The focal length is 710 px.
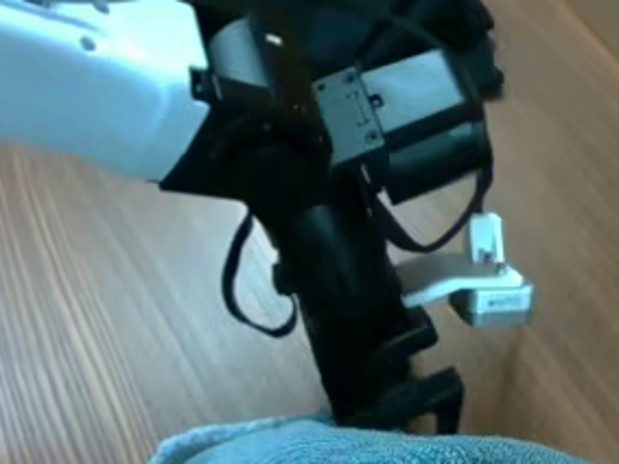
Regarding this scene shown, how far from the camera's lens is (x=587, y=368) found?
497mm

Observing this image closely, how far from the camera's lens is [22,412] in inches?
20.63

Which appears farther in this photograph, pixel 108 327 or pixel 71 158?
pixel 71 158

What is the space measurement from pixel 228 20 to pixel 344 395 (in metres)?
0.188

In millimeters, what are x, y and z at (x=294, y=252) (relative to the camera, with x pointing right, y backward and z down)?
(-7, -360, 11)

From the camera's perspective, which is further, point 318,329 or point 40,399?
point 40,399

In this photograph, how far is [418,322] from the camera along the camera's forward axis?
368 mm

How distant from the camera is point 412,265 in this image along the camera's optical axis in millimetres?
412

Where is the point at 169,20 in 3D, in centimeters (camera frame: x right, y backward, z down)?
(-5.1, -27.8, -7.8)

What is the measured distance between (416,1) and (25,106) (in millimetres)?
429

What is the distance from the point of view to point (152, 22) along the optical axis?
10.69 inches

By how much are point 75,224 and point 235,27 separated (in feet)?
1.134

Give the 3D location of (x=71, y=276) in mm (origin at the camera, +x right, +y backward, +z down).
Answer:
(-179, -573, 35)

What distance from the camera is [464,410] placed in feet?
1.612

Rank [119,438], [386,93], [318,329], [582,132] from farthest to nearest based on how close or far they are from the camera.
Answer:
[582,132] > [119,438] > [318,329] > [386,93]

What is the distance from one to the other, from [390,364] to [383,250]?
5.9cm

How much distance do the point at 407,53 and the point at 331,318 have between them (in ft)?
1.072

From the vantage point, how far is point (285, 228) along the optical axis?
1.147 ft

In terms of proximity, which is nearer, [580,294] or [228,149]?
[228,149]

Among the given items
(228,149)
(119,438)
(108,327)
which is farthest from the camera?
(108,327)

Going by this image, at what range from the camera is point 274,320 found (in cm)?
53.9

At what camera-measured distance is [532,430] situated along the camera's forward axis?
18.89 inches
